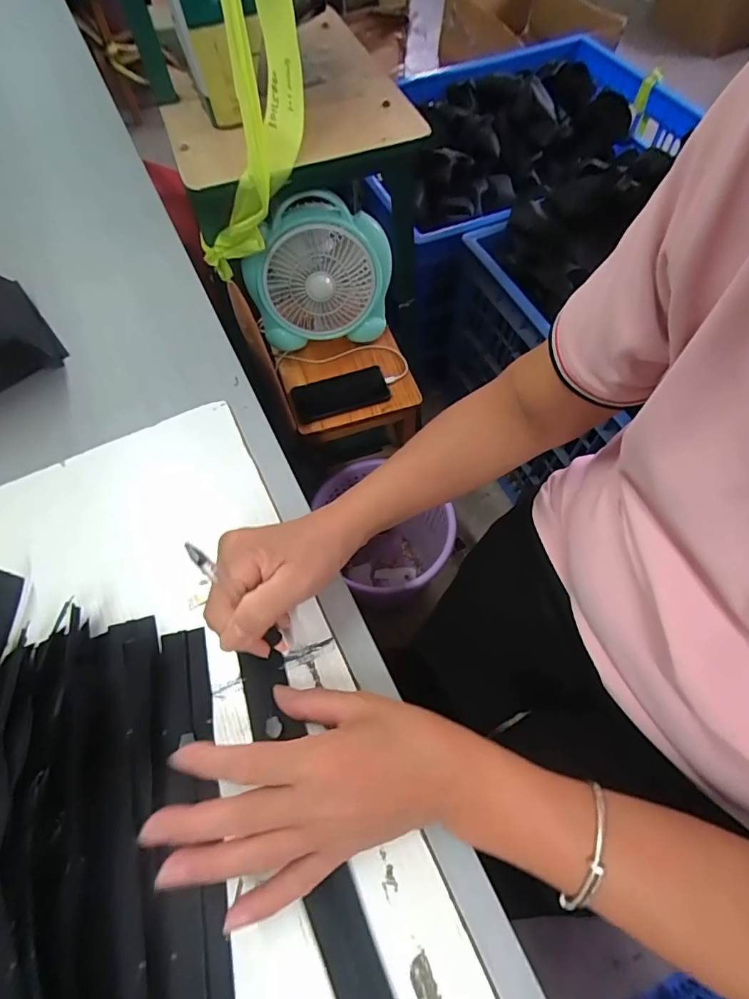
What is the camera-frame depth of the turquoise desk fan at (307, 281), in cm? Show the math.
Opposite edges: (302, 192), (302, 348)
Real size across the view: about 26.8 cm
Size in the image = 348 - 192 = 156 px
Focal length: about 480 px
Depth = focal length * real size / size in the image = 480 * 26.8 / 156 = 82.5 cm
